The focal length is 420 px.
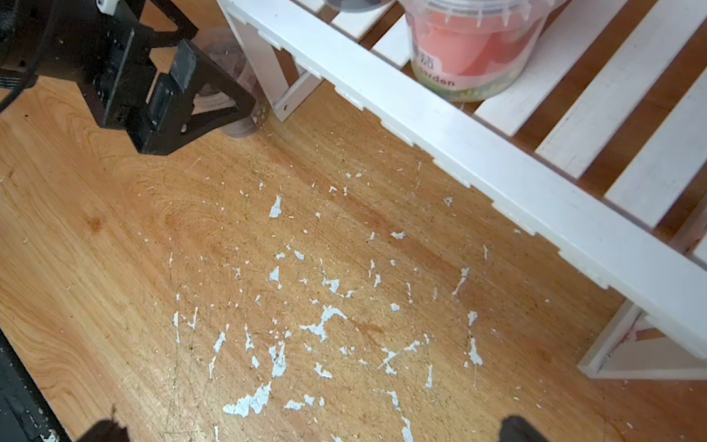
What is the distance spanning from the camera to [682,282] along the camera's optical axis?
0.523 ft

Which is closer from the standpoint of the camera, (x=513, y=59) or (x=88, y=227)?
(x=513, y=59)

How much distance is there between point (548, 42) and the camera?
0.206m

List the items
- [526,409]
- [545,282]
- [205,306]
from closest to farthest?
[526,409], [545,282], [205,306]

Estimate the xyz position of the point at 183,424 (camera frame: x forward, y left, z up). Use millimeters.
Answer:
(301, 125, -138)

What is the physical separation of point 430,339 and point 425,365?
0.053 ft

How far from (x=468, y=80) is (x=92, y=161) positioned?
0.368 meters

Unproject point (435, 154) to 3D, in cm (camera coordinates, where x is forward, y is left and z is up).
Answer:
(19.1, -3.5, 2.8)

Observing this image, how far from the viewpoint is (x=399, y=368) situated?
29.6 centimetres

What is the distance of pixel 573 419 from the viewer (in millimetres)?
275

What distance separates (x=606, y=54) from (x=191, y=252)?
0.305 meters

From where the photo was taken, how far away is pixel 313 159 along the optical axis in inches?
14.04

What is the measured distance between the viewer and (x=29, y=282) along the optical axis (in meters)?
0.356

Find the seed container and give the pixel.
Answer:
(231, 56)

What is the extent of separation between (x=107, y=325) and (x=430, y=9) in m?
0.331

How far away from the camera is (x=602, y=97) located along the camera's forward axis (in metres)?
0.193

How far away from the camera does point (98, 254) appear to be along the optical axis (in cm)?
35.6
